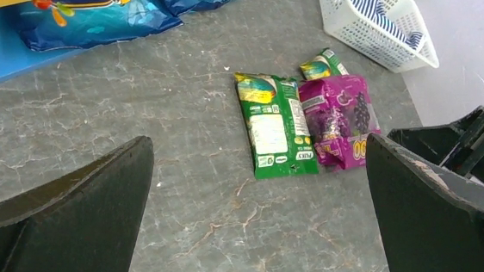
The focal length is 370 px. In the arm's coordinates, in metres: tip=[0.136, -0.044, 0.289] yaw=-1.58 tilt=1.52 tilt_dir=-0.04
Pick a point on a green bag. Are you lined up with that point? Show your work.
Green bag: at (282, 154)
Spot straight below the gripper: (68, 267)
Error right in the picture ≈ 0.246 m
Error up in the picture ≈ 0.184 m
Picture right, in the arm's axes = (cos(yaw), sin(yaw)) = (cos(-1.58), sin(-1.58)) = (-0.009, -1.000)
Picture up, in the arm's axes = (-sin(yaw), cos(yaw)) = (1.000, -0.009)
Move = error right × picture right + error up × picture up = 0.246 × (-0.009, -1.000) + 0.184 × (1.000, -0.009) = (0.182, -0.248) m
Target = tip + move = (0.136, -0.044) + (0.182, -0.248) = (0.318, -0.292) m
Distance to move = √(0.182² + (-0.248)²) = 0.308 m
Lined up (within 0.02 m)? 0.308 ≥ 0.02, so no
